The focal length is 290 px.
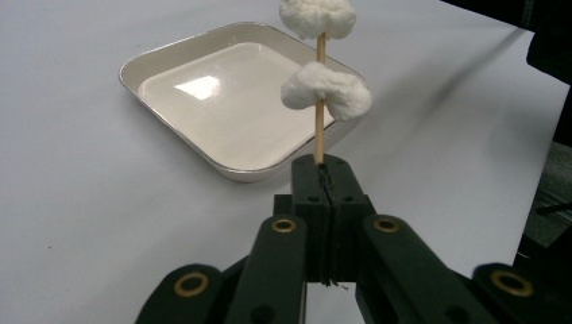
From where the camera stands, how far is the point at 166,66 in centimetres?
24.2

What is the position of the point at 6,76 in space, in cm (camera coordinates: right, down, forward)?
(-21.2, -6.5, 22.0)

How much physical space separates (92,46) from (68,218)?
0.589 feet

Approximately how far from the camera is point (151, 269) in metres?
0.141

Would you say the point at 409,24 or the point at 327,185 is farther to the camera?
the point at 409,24

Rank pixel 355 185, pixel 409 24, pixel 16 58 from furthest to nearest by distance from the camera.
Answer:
pixel 409 24 → pixel 16 58 → pixel 355 185

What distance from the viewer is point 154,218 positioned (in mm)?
159

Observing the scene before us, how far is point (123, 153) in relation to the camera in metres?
0.185

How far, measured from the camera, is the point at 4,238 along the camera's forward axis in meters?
0.142

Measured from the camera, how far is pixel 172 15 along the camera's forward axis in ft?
1.036

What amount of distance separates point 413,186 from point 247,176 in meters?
0.111

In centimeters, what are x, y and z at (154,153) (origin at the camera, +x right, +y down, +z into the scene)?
(-8.5, -0.6, 18.8)

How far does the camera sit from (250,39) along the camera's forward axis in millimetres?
289

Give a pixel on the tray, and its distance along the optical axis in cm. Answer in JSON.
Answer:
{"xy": [167, 54], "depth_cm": 24.0}

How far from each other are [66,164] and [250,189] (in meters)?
0.112

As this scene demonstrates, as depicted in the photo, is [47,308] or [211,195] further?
[211,195]

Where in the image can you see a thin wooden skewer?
[320,135]

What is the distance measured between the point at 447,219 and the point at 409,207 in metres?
0.024

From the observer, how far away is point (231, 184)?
7.07 inches
